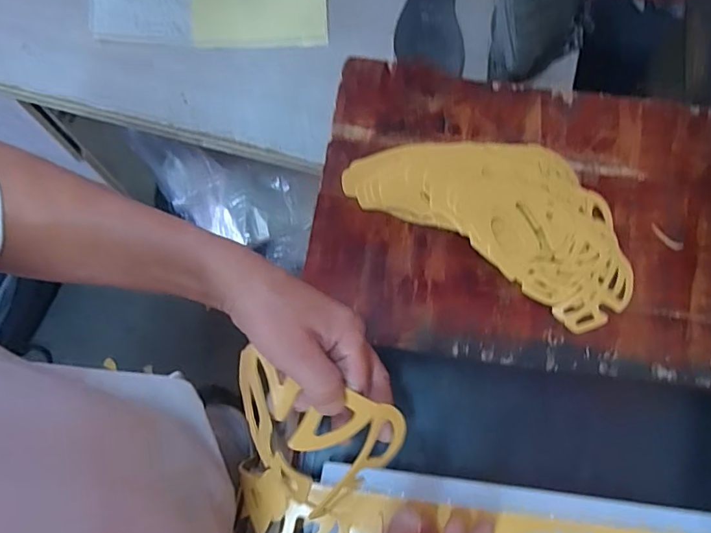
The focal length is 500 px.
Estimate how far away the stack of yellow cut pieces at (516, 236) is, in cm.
58.4
